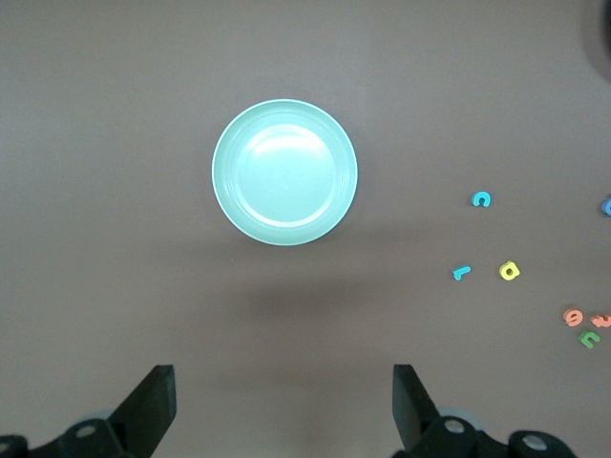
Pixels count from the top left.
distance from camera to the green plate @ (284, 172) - 20.5 in
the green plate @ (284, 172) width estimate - 7.7 in
